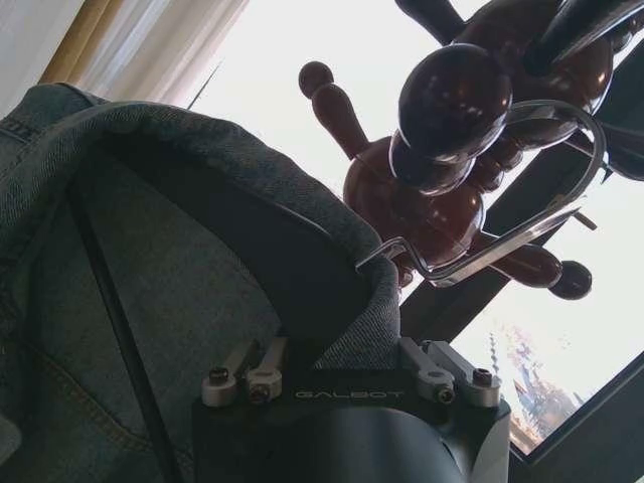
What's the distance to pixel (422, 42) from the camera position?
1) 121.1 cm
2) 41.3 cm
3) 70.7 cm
1)
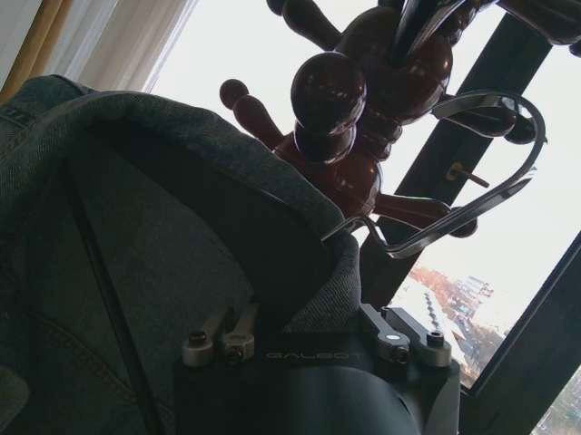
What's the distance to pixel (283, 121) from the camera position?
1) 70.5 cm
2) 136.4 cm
2)
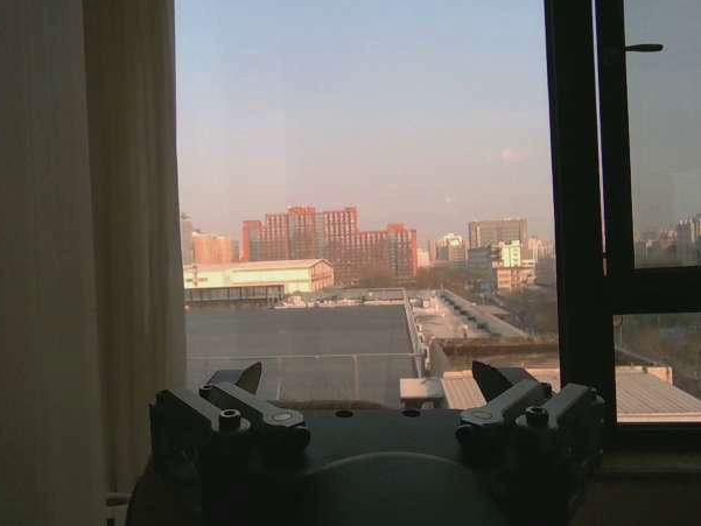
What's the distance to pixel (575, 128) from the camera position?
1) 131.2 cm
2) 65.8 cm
1)
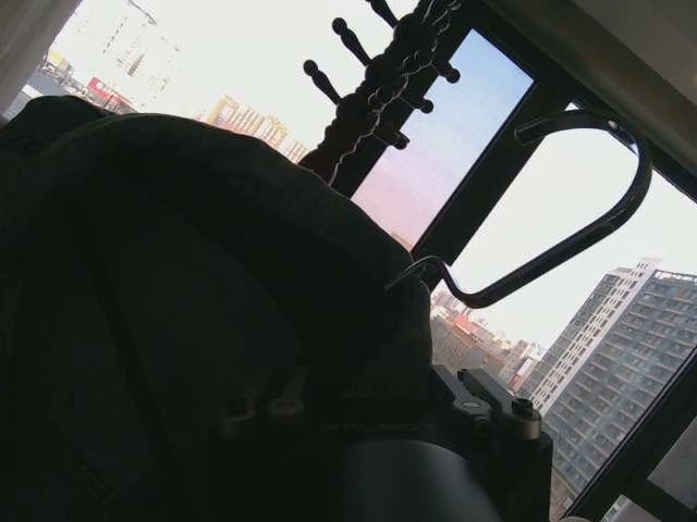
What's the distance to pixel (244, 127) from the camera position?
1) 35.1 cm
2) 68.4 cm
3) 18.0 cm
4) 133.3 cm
4)
